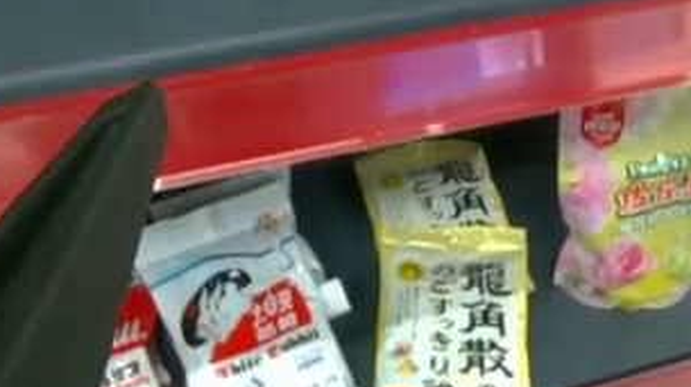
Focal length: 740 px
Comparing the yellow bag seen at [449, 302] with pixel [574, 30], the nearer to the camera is pixel [574, 30].
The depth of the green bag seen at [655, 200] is 22.8 inches.
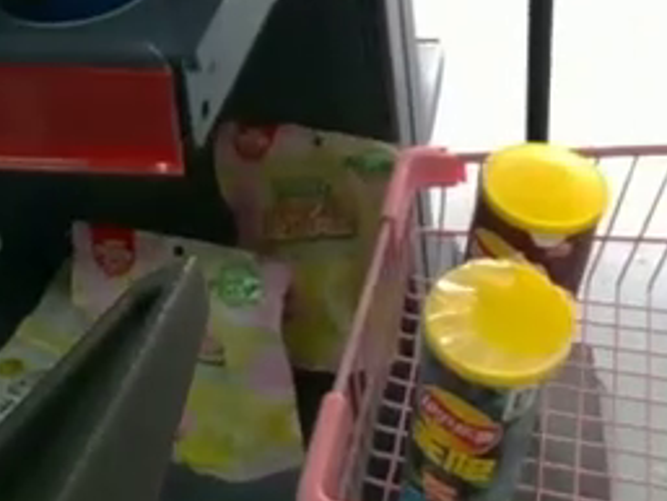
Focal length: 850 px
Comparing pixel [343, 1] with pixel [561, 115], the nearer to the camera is pixel [343, 1].
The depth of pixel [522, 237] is 17.4 inches.
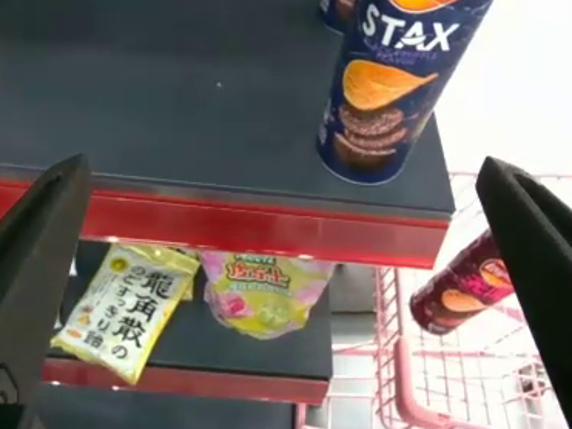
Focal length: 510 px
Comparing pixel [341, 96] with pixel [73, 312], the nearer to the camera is pixel [341, 96].
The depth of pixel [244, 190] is 13.4 inches.
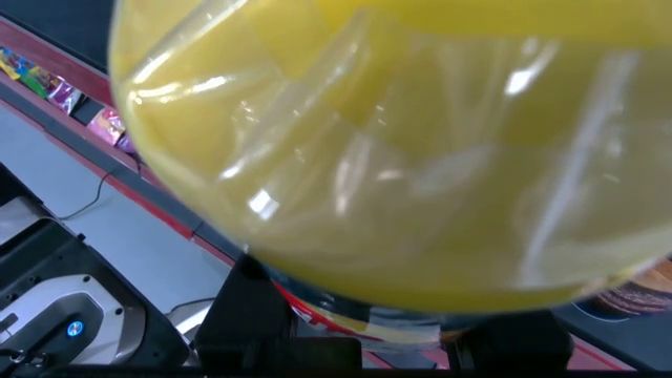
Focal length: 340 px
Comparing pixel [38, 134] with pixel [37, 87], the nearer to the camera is pixel [37, 87].
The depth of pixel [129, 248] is 49.0 inches.
